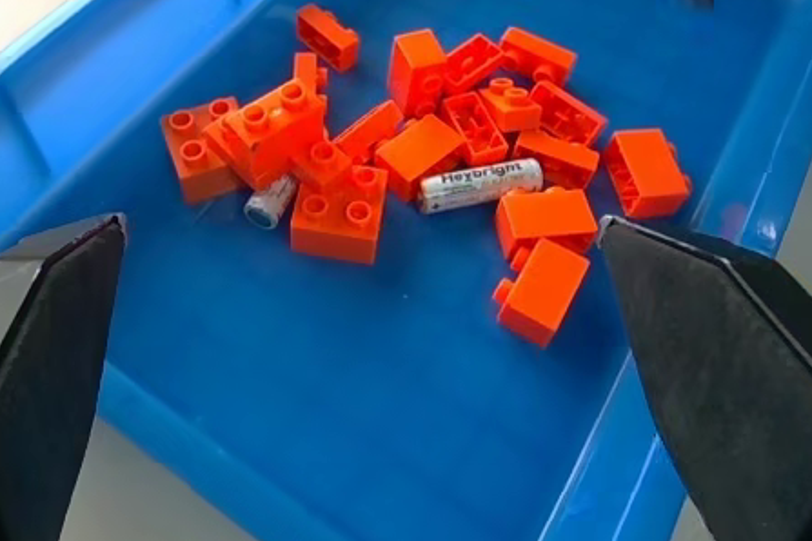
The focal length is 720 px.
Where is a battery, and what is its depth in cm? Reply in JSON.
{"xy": [482, 184], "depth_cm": 24.9}
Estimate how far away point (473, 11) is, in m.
0.312
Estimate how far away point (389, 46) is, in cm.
30.2
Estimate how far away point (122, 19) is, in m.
0.252
